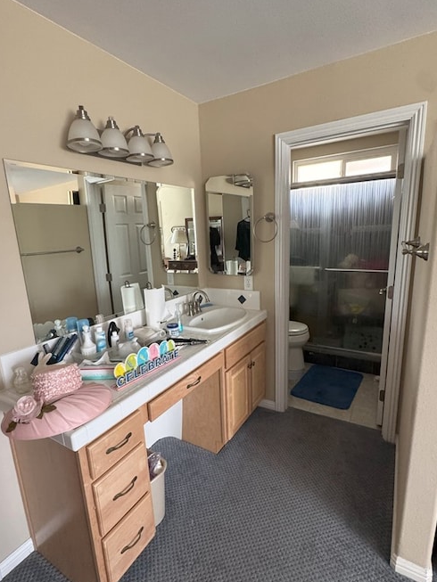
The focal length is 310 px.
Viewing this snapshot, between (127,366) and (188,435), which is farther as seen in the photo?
(188,435)

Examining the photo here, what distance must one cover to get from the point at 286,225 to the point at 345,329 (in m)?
1.81

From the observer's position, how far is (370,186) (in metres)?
3.26

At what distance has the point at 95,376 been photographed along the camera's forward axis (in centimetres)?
134

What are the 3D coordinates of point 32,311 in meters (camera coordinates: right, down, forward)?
(-0.86, 0.10, 1.41)

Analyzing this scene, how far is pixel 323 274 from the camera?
3.64m

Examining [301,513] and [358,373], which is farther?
[358,373]

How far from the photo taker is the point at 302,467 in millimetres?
1968

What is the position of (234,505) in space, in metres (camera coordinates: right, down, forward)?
(0.08, 1.19, 1.70)

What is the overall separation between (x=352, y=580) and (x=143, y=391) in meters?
1.21

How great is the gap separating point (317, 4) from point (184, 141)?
1.13 metres

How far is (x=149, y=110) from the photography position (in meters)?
1.98

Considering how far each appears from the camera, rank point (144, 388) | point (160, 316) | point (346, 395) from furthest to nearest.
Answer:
point (346, 395) → point (160, 316) → point (144, 388)

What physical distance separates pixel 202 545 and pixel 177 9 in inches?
97.8

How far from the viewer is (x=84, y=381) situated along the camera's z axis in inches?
52.3

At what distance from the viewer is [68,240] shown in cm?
157

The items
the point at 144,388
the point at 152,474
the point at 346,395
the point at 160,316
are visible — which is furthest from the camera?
the point at 346,395

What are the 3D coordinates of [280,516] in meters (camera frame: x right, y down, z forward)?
(0.32, 1.19, 1.63)

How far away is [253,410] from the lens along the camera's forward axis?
2.51 m

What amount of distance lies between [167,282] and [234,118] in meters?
1.29

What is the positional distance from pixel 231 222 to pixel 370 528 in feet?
6.66

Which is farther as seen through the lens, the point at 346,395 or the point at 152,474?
the point at 346,395

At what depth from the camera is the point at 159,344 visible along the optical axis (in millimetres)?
1498
